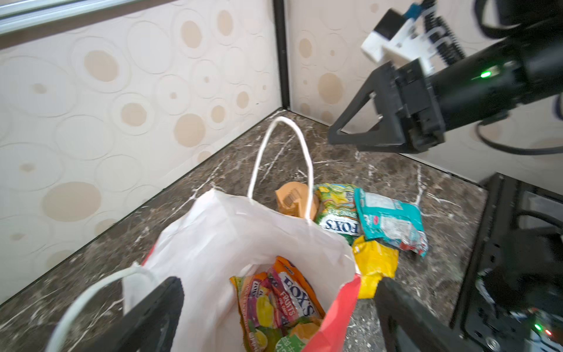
### If the gripper must move toward the yellow packet at (374, 265), should it shift right or left in the camera image?
right

### After a pan to centre the yellow packet at (374, 265) that stops halfway, on which side of centre does the yellow packet at (374, 265) remain, right or left?
right

### If you faced the camera, which of your ears, left or right, would be farther from the teal packet at (390, 219)?
right

